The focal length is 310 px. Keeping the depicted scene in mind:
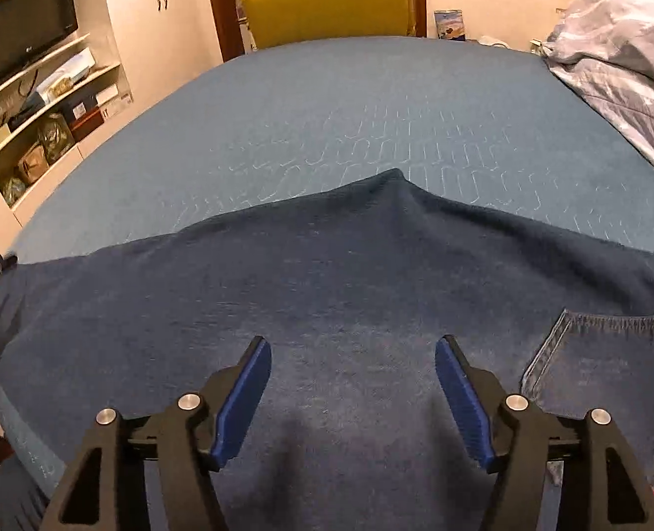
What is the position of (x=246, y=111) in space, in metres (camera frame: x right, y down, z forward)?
(-0.159, -0.292, 0.518)

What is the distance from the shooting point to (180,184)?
0.363m

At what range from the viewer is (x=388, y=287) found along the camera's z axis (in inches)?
8.06

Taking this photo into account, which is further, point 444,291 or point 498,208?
point 498,208

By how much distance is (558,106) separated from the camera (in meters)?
0.448

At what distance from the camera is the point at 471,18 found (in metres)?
1.328

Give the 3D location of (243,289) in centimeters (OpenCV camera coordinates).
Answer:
(-6.4, 1.8, 22.5)

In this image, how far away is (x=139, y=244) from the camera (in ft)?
0.937

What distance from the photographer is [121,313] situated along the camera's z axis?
0.741ft

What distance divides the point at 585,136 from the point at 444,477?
0.562m

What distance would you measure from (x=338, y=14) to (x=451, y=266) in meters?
1.500

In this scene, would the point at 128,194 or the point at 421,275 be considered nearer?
the point at 421,275

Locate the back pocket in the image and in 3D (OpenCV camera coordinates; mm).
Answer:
(605, 362), at (180, 65, 130)

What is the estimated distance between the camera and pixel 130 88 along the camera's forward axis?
1.345m

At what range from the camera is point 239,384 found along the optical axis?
8.6 centimetres

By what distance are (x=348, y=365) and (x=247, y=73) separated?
962 mm

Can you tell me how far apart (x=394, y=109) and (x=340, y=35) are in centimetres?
118.1

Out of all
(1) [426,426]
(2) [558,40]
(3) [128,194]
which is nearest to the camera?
(1) [426,426]
